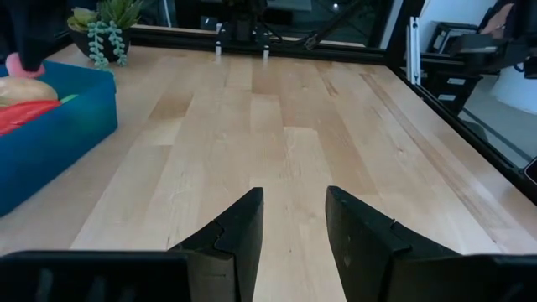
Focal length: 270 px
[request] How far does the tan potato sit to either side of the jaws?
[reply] left: 259 mm
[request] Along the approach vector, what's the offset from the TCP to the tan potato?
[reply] 175 mm
